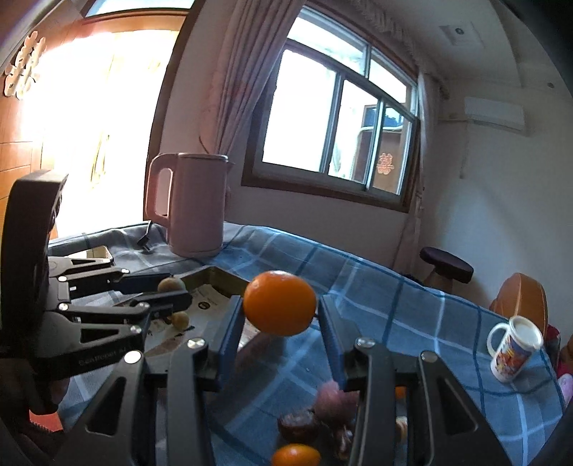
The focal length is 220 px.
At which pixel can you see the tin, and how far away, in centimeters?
(215, 277), 35.7 centimeters

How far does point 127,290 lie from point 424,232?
109.86 inches

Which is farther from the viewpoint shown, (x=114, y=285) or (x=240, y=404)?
(x=240, y=404)

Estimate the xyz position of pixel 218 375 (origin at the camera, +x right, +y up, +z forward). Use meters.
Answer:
(-0.022, -0.047, 0.067)

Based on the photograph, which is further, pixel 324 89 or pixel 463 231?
pixel 463 231

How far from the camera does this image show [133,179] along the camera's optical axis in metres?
0.975

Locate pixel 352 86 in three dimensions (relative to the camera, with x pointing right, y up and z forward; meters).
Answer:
(0.598, 1.302, 1.383)

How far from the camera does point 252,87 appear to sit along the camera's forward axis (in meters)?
0.905

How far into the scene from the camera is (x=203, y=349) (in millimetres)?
74

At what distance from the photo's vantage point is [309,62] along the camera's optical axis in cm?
115.4

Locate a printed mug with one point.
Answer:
[514,353]

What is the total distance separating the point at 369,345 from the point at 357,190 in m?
1.882

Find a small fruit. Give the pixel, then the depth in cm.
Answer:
[180,319], 24.6 cm

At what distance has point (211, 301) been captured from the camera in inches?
12.99

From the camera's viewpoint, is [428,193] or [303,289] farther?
[428,193]

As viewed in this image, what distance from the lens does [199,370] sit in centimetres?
6.7

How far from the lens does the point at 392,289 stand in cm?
39.1

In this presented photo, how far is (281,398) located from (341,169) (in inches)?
68.50

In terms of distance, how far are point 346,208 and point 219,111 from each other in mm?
1189

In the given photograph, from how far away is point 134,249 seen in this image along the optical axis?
0.427m
